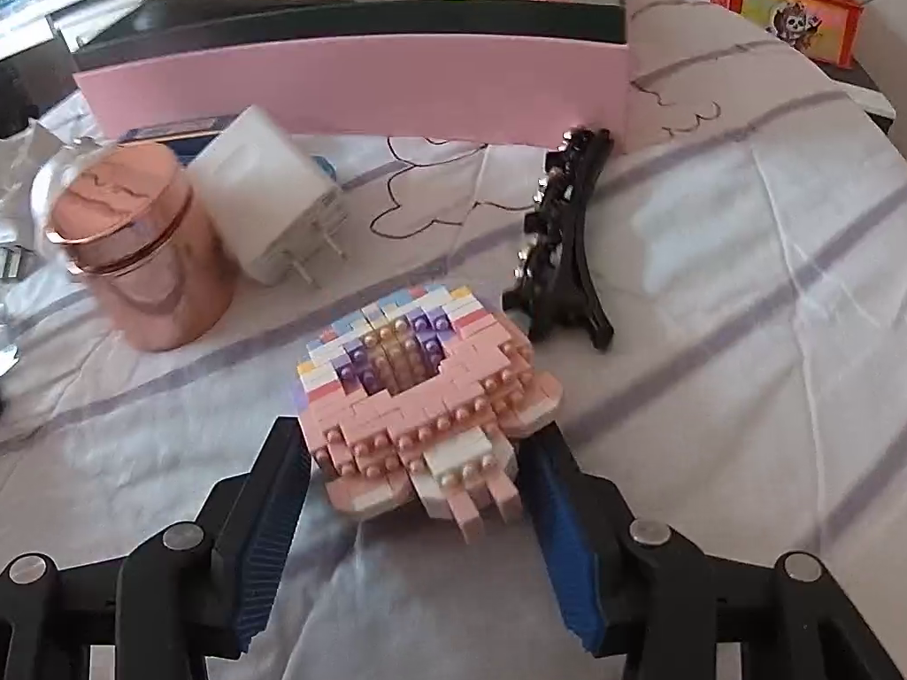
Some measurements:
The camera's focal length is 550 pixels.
- In a selfie-style mirrored version of this photo, is the copper jar on the left side?
Options: yes | no
- no
- If the picture were gradually cropped from its right side, which of the white charger or the copper jar would survive longer?
Options: the copper jar | the white charger
- the copper jar
- If the goal is to get the white charger nearer the photo's vertical midline, should I tap its left or right side?
Options: right | left
- left
- Reading the photo as a north-up map, which of the pink brick model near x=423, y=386 or the copper jar would you reach first when walking in from its southern edge?
Options: the pink brick model | the copper jar
- the pink brick model
- A time-of-flight sensor at the camera times light round trips. Which gives the longer round trip: the white charger or the pink brick model?
Options: the white charger | the pink brick model
- the white charger
